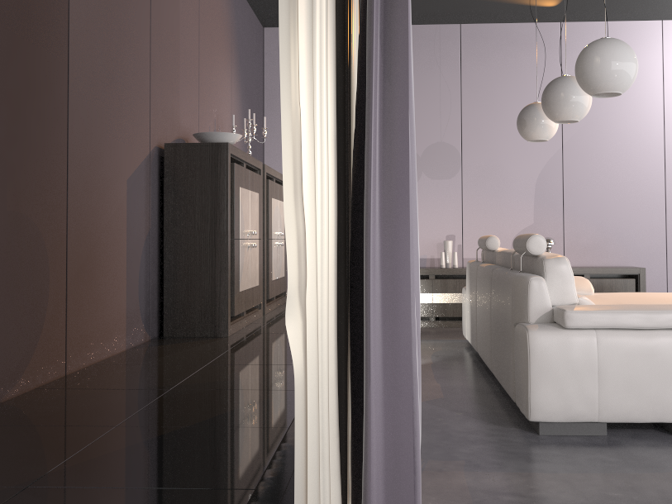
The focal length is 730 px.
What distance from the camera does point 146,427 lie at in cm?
213

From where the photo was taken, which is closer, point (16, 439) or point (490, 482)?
point (16, 439)

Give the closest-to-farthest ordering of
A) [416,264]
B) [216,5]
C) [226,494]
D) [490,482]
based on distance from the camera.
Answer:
1. [226,494]
2. [416,264]
3. [490,482]
4. [216,5]

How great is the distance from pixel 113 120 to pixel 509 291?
6.70ft

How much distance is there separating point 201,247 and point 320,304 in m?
2.80

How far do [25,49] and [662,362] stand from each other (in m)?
2.77

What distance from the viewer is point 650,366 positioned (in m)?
3.04

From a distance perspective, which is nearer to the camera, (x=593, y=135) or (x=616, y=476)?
(x=616, y=476)

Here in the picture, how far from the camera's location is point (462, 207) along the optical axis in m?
7.29

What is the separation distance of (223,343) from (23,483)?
218cm

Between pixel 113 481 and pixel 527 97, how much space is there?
20.9 feet

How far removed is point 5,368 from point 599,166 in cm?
608

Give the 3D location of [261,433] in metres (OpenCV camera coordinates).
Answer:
(-0.20, 0.50, 2.05)

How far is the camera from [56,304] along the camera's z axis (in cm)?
289

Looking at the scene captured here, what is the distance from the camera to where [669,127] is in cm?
710

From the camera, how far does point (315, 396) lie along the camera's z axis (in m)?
1.26

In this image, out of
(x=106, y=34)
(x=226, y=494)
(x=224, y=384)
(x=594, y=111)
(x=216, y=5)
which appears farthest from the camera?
(x=594, y=111)

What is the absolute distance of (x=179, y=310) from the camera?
13.4ft

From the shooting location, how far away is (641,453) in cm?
285

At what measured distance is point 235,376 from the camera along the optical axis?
9.54ft

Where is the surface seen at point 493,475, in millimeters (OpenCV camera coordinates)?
(557, 786, 2605)

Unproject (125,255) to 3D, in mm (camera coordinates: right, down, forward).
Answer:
(-1027, 16, 3611)

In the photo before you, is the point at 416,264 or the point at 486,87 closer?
the point at 416,264
